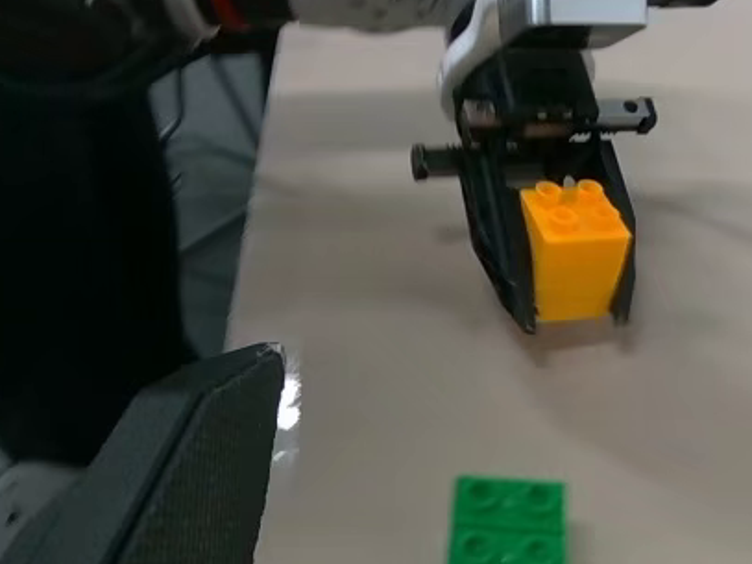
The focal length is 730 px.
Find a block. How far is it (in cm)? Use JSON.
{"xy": [581, 239], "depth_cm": 24.7}
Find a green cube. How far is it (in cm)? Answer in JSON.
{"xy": [507, 548], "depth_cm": 18.4}
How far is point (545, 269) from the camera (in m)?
0.254
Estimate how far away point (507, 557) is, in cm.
18.2
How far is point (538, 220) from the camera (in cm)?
25.4
